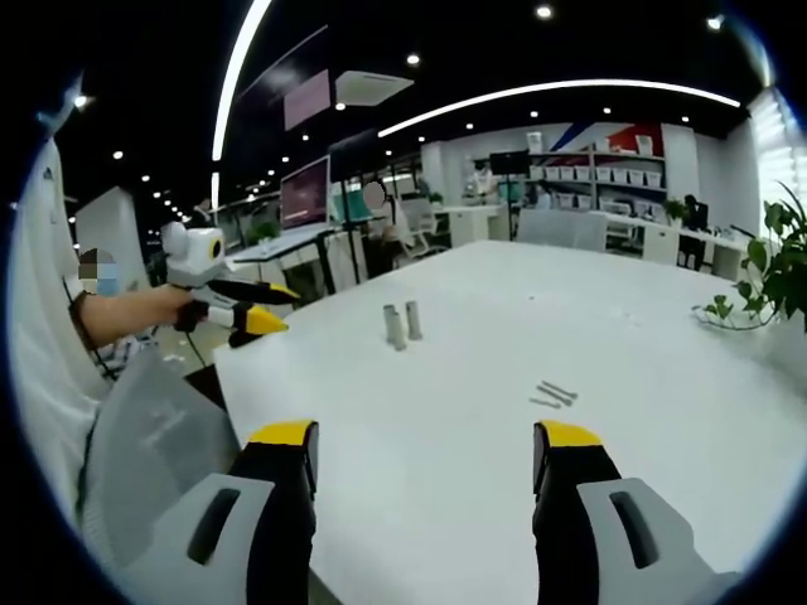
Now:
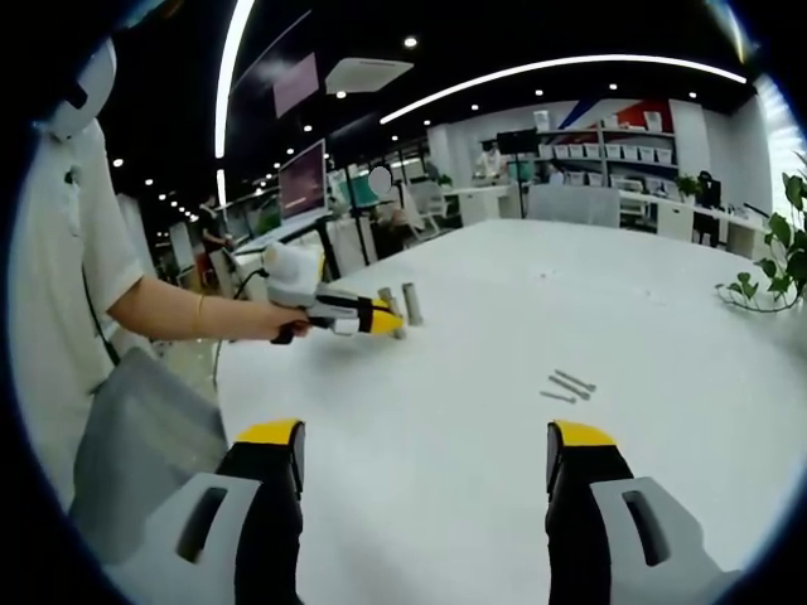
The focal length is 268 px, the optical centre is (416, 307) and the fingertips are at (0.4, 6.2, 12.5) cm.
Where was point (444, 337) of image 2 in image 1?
[439, 351]
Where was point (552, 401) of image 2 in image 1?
[539, 407]
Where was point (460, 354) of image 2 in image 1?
[457, 367]
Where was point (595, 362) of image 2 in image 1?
[579, 375]
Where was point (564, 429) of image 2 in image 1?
[550, 429]
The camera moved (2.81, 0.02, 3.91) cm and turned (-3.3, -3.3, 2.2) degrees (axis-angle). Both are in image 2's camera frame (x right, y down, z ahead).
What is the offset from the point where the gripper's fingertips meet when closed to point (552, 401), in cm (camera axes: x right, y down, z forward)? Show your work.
Match in image 1: (539, 407)
Lens distortion: too large to triangulate
Estimated depth: about 22.9 cm
Right of the camera: about 13.4 cm
Down from the camera: about 9.3 cm
Offset = (right, down, depth) - fingertips = (13.4, 9.3, 22.9) - (0.4, 6.2, 12.5) = (13.0, 3.1, 10.4) cm
Would closing now pinch that exact spot? no
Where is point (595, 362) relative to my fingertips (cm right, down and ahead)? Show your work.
Match in image 1: (579, 375)
Lens distortion: too large to triangulate
Estimated depth: about 25.7 cm
Right of the camera: about 20.8 cm
Down from the camera: about 6.4 cm
Offset = (right, down, depth) - fingertips = (20.8, 6.4, 25.7) - (0.4, 6.2, 12.5) = (20.4, 0.2, 13.2) cm
Would closing now pinch that exact spot? no
